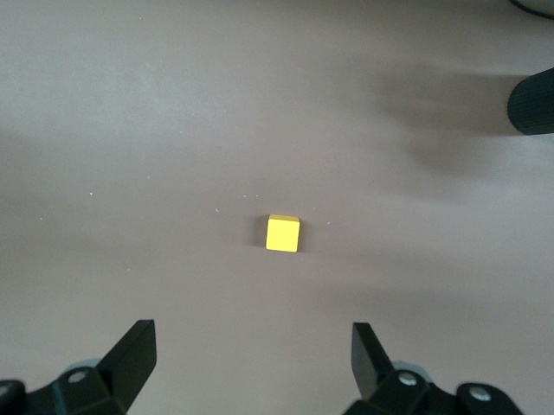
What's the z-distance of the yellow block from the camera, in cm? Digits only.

53.6

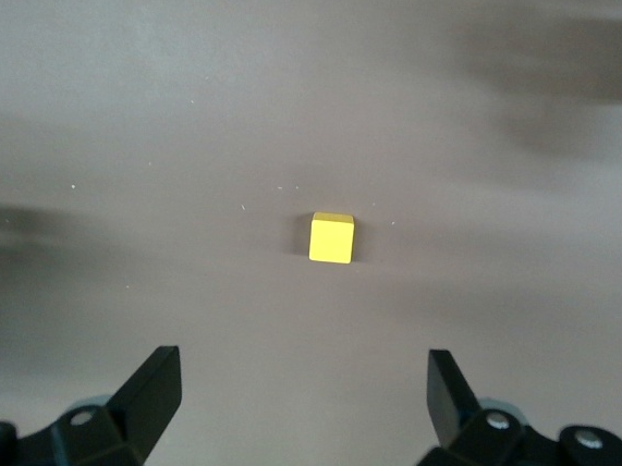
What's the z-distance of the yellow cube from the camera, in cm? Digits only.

50.1

